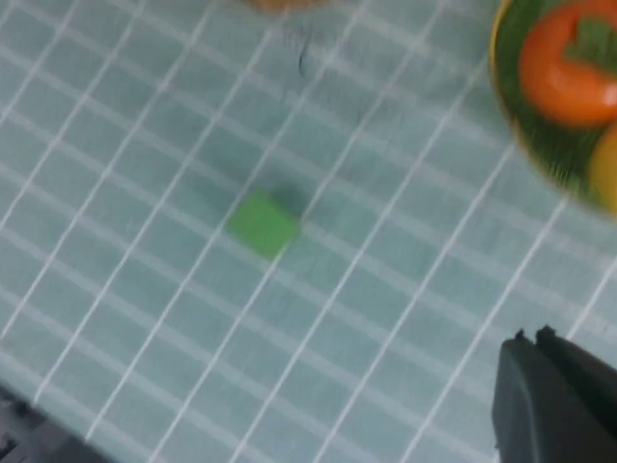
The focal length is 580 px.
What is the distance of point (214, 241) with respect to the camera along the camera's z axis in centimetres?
41.6

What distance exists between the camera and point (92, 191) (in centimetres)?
43.4

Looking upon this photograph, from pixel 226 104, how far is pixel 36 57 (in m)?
0.158

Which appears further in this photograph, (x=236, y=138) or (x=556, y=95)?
(x=236, y=138)

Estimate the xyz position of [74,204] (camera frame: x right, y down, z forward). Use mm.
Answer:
(-174, -20, 435)

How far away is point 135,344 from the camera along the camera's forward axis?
41.5cm

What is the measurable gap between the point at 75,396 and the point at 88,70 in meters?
0.243

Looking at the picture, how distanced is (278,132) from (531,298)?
8.12 inches

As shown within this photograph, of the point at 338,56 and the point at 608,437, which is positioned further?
the point at 338,56

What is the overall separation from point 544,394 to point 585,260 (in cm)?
32.4

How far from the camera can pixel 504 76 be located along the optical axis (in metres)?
0.374

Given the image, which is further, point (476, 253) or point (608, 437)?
point (476, 253)

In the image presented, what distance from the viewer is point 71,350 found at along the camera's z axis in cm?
42.1

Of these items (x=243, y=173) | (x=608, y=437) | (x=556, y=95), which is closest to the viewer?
(x=608, y=437)

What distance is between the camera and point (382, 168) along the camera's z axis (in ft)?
1.332

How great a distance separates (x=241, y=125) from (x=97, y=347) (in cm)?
19.1

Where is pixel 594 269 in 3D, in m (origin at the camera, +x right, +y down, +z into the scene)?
(0.185, 0.025, 0.379)

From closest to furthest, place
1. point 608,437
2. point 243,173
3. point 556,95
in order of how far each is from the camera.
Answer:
1. point 608,437
2. point 556,95
3. point 243,173

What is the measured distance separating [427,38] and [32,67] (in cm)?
30.0

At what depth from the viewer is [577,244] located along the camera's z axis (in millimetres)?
382

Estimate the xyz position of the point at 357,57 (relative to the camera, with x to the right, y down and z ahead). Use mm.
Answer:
(35, -124, 419)

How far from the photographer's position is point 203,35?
0.438 m

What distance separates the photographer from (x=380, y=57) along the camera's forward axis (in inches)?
16.41
